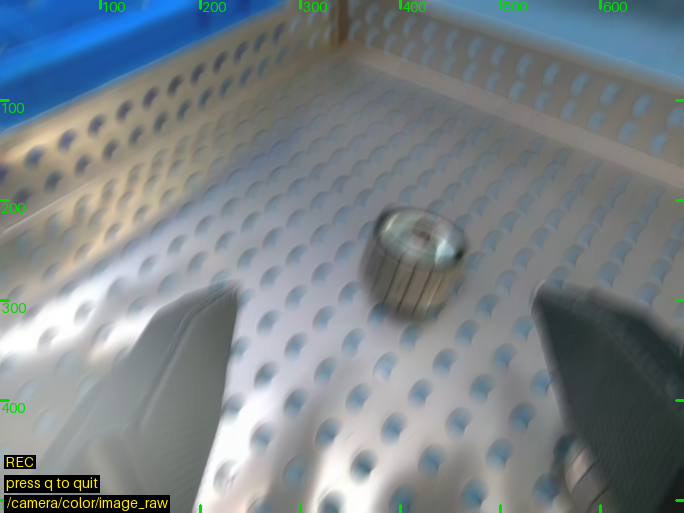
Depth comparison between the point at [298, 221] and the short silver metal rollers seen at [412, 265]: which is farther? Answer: point at [298, 221]
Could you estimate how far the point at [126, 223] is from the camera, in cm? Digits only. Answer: 20.3
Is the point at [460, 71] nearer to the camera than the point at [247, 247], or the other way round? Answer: point at [247, 247]
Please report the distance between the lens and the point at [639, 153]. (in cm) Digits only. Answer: 22.3
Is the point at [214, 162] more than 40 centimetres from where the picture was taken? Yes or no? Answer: No
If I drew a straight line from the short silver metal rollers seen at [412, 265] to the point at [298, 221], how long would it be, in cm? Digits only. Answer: 7.0
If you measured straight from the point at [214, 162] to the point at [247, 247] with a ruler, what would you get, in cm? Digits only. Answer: 6.6
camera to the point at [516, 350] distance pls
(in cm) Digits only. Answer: 15.7
